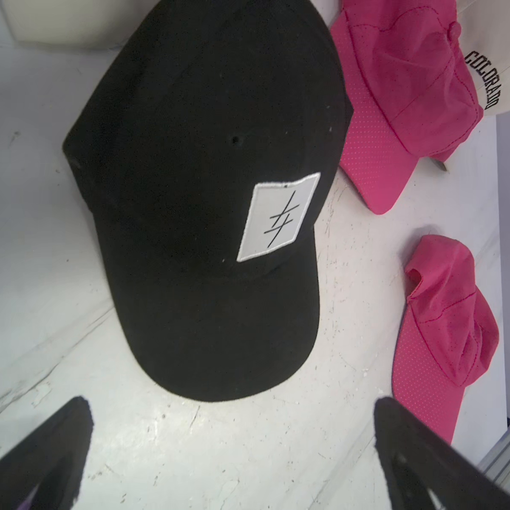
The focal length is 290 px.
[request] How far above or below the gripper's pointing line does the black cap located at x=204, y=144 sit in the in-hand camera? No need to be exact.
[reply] up: 71 millimeters
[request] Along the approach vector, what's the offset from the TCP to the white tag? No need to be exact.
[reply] 83 millimeters
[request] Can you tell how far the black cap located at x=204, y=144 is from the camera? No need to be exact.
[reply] 123 millimeters
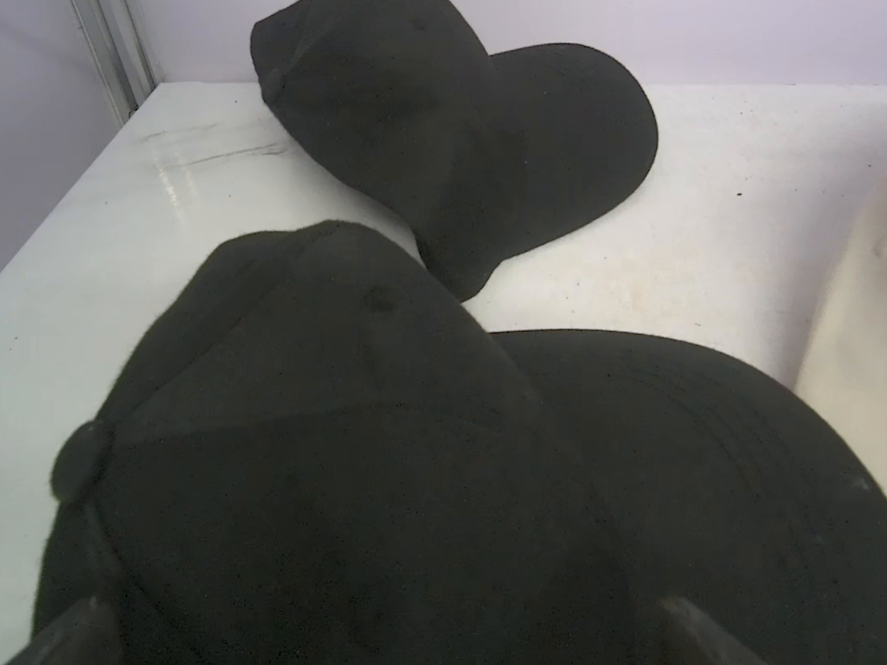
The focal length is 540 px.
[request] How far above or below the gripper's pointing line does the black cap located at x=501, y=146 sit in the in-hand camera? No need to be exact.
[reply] up: 44 millimeters
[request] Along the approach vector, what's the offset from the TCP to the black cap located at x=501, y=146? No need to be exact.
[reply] 188 millimeters
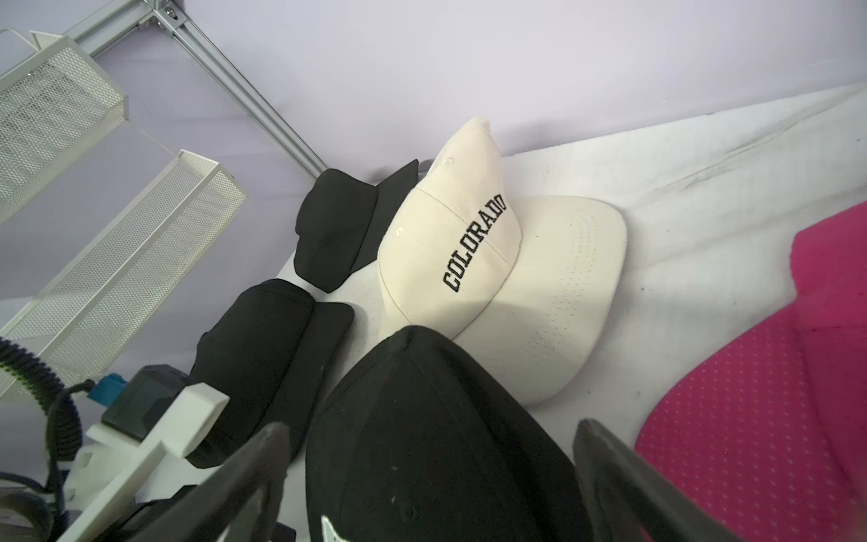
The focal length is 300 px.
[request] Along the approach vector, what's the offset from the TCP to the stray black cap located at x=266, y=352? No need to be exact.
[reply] 210 millimeters
